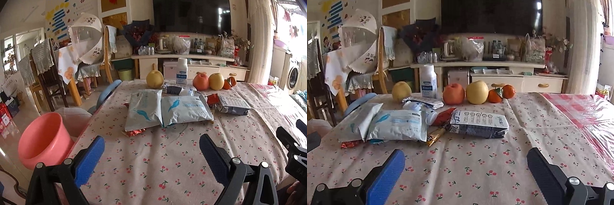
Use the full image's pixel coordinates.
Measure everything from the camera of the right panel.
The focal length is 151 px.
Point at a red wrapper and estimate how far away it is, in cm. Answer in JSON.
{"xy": [350, 143], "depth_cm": 27.3}
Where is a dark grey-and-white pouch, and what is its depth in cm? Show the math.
Pixel: (478, 125)
Endpoints: (449, 120), (508, 128)
Apparent span = √((508 - 449)² + (128 - 120)²) = 60 px
Real span ≈ 13.0 cm
Depth = focal length × real span / apparent span = 151 × 13.0 / 60 = 32.7 cm
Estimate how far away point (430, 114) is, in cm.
35.2
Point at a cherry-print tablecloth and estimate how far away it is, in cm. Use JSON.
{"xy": [466, 191], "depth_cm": 20.4}
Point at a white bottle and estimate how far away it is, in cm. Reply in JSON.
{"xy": [428, 80], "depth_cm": 48.3}
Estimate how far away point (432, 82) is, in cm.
49.3
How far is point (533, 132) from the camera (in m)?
0.338
